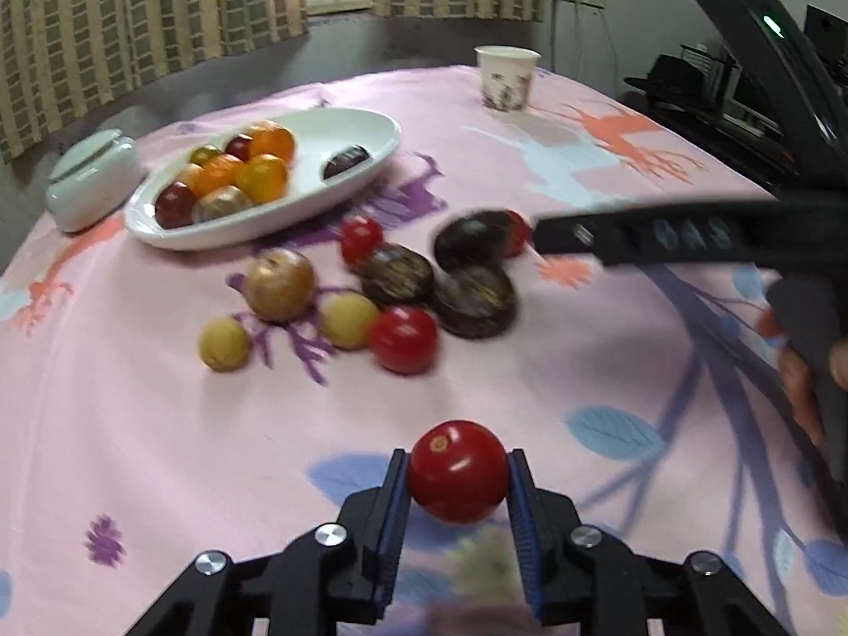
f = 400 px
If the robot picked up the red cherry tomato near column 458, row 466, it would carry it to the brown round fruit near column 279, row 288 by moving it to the left in the frame.
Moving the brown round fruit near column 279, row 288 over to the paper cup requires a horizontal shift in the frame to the right.
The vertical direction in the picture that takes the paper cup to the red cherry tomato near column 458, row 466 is down.
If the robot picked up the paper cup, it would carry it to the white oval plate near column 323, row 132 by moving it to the left in the frame.
